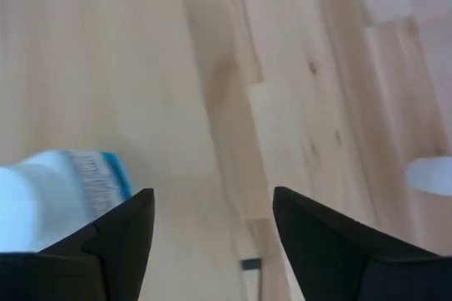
Question: Is the white bottle at pixel 430,170 within a radius of 9.9cm around the gripper fingertips?
Answer: No

